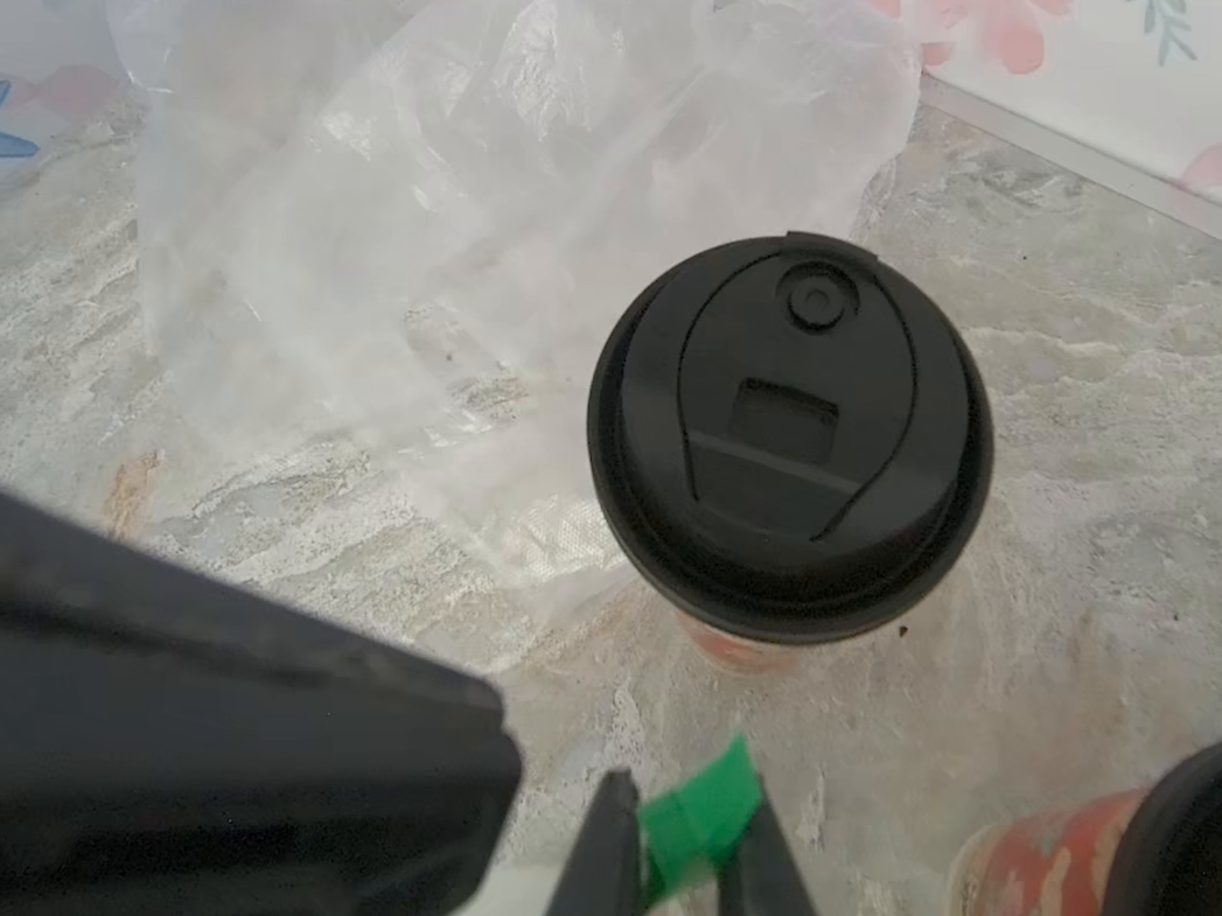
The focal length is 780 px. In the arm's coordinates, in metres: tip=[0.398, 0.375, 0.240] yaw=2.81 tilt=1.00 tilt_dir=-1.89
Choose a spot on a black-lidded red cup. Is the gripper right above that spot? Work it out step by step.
Black-lidded red cup: pixel (786, 393)
Going straight down, the gripper lands at: (699, 815)
Offset right in the picture ≈ 0.018 m
Offset up in the picture ≈ 0.078 m
Picture right, in the arm's axes = (cos(yaw), sin(yaw)) = (cos(2.81), sin(2.81)) = (-0.946, 0.326)
Picture up, in the arm's axes = (-sin(yaw), cos(yaw)) = (-0.326, -0.946)
Move = offset right × picture right + offset up × picture up = 0.018 × (-0.946, 0.326) + 0.078 × (-0.326, -0.946) = (-0.042, -0.068) m
Target = tip + move = (0.398, 0.375) + (-0.042, -0.068) = (0.356, 0.307) m
Length of the move = √((-0.042)² + (-0.068)²) = 0.080 m
Lined up (within 0.02 m)? 0.080 ≥ 0.02, so no
